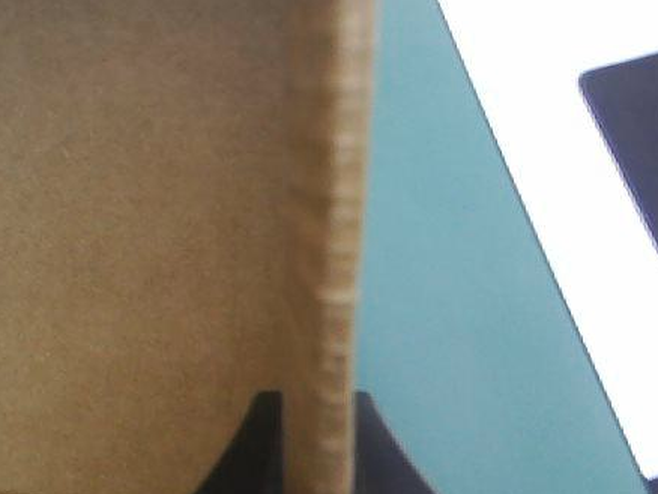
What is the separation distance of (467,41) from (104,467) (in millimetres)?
369

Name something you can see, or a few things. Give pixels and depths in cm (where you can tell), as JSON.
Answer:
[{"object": "board", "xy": [337, 225]}, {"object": "broad panel", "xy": [53, 195], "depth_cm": 19.0}]

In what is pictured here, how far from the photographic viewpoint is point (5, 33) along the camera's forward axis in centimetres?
18.4

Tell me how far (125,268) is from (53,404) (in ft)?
0.145

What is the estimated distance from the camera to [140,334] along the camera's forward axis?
19.6 cm

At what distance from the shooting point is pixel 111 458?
0.665 feet

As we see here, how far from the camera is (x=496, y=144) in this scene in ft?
1.456

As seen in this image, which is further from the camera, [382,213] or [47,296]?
[382,213]

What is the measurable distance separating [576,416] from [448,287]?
93mm

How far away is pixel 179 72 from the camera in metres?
0.183

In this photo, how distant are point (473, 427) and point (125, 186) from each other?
0.855 ft

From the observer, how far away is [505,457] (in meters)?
0.383

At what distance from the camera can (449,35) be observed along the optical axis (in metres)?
0.469

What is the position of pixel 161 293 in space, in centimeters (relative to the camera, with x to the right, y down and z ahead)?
(-4.4, 1.2, 19.3)

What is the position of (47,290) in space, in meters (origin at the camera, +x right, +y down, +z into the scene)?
(-0.075, 0.012, 0.195)

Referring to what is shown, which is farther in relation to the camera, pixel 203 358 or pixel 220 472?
pixel 203 358

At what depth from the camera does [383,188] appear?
17.14 inches
